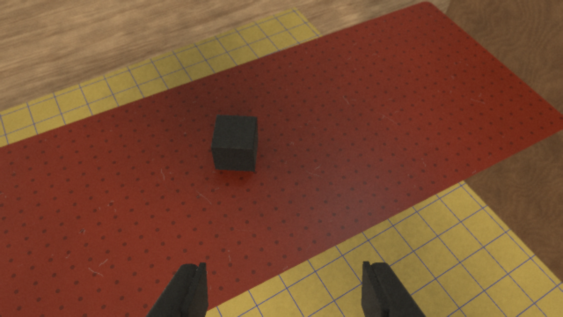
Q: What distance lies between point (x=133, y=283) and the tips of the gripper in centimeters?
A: 23.8 cm
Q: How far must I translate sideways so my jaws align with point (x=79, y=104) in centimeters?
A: 21.6 cm left
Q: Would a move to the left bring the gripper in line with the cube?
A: yes
